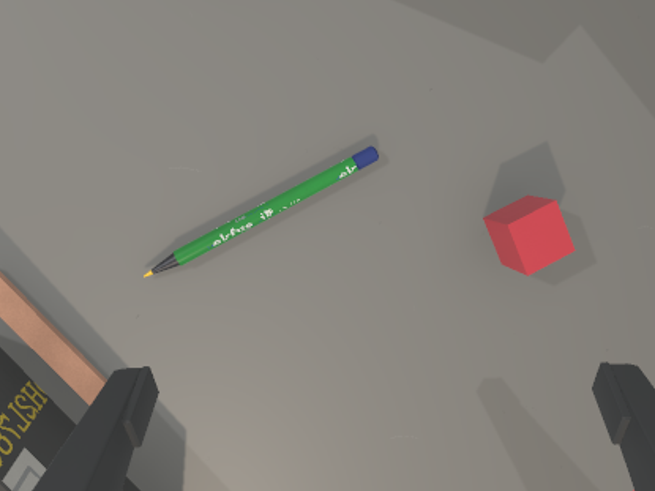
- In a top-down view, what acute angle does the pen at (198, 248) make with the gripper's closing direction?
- Approx. 26 degrees.
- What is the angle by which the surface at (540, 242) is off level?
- Approx. 0 degrees.
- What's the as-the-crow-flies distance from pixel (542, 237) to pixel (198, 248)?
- Approx. 15.9 centimetres.
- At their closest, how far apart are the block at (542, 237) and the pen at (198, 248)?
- Approx. 6.4 centimetres.
